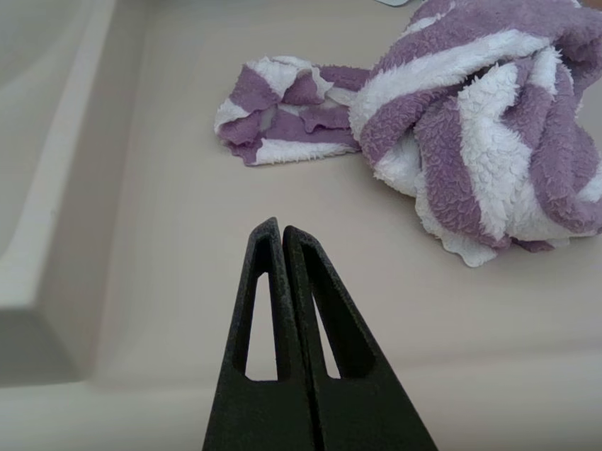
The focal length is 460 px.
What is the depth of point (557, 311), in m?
0.211
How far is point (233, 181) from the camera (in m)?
0.276
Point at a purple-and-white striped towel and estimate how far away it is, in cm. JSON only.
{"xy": [456, 115], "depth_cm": 20.3}
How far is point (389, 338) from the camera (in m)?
0.206
